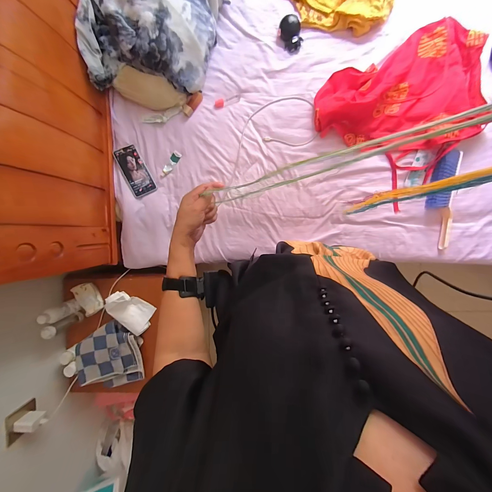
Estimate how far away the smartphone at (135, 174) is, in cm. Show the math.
Edge pixels: (122, 147), (147, 195)
Real size across the line of sight: about 17.5 cm
Apparent size = sqrt((147 - 122)^2 + (195 - 147)^2) = 54 px
Focal length: about 230 px
Distance = focal length * real size / apparent size = 230 * 17.5 / 54 = 74.5 cm
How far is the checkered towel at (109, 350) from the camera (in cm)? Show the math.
Edge pixels: (74, 359), (142, 359)
Real size across the line of sight: about 23.2 cm
Apparent size = 142 - 74 = 68 px
Distance = focal length * real size / apparent size = 230 * 23.2 / 68 = 78.5 cm
